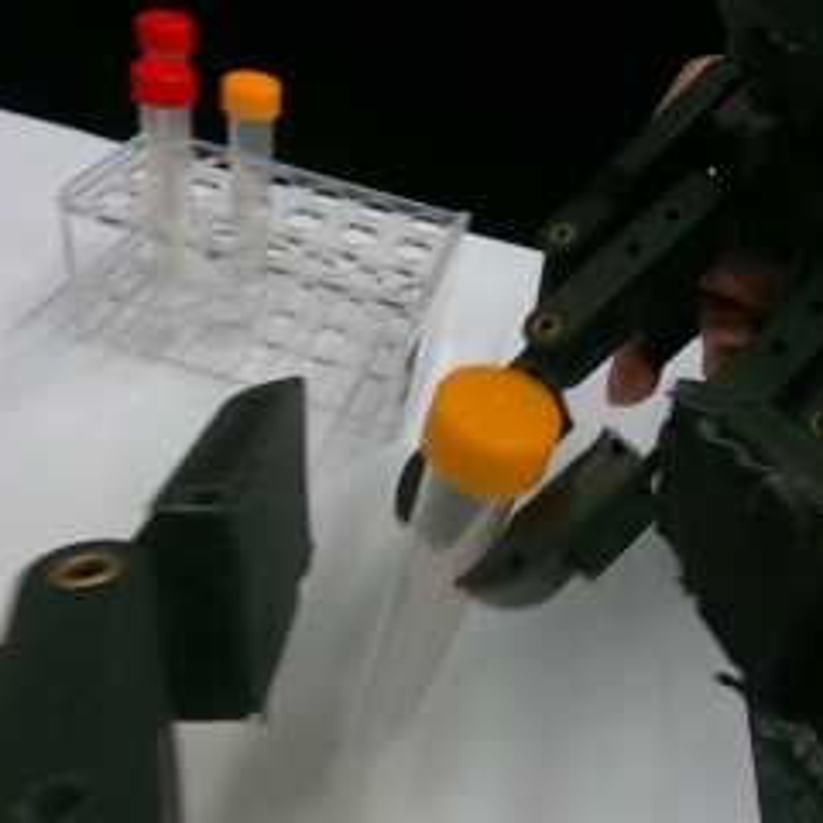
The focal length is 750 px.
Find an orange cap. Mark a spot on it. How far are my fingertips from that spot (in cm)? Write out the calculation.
Where the fingertips would meet: pixel (481, 462), depth: about 11.4 cm
Orange cap: pixel (492, 426), depth: about 11.7 cm
Forward = object depth - fingertip depth = 11.7 - 11.4 = 0.3 cm
Right of the fingertips: about 0.2 cm
Down from the fingertips: about -0.5 cm
Total distance = sqrt(forward^2 + right^2 + down^2) = sqrt(0.3^2 + 0.2^2 + (-0.5)^2) = 0.6 cm
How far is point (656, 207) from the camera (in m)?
0.158
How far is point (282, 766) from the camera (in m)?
0.219
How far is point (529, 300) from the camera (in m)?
0.427
